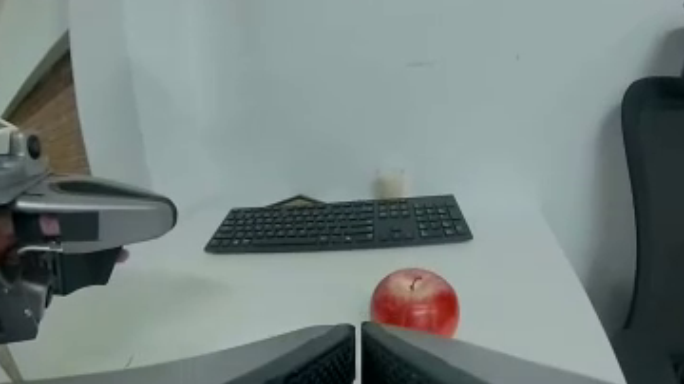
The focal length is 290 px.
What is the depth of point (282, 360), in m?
0.078
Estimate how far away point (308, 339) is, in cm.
9.6
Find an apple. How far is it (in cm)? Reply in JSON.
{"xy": [417, 303], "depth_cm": 22.5}
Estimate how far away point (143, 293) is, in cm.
36.6
